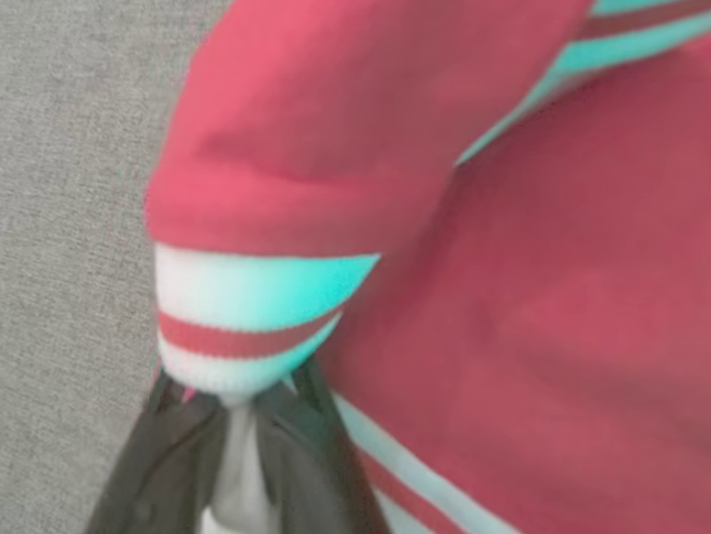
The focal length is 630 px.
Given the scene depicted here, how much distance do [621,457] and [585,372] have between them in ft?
0.048

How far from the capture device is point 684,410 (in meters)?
0.111

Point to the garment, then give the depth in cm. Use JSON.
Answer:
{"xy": [691, 297], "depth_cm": 11.1}

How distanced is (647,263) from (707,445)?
0.098ft

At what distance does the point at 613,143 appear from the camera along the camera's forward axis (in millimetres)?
112

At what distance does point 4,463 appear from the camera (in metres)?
0.160

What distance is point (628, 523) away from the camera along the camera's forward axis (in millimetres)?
109

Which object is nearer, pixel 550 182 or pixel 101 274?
pixel 550 182

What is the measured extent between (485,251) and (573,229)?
15 mm

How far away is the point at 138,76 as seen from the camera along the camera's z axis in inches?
6.49

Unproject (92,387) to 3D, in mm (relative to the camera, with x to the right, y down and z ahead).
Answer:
(-67, 31, 153)

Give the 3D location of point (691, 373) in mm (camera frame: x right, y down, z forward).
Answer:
(52, 17, 110)

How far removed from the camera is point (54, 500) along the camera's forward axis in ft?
0.504

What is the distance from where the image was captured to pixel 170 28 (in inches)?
6.47

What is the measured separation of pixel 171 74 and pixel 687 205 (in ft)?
0.391

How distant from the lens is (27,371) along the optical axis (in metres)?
0.161

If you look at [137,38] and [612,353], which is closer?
[612,353]
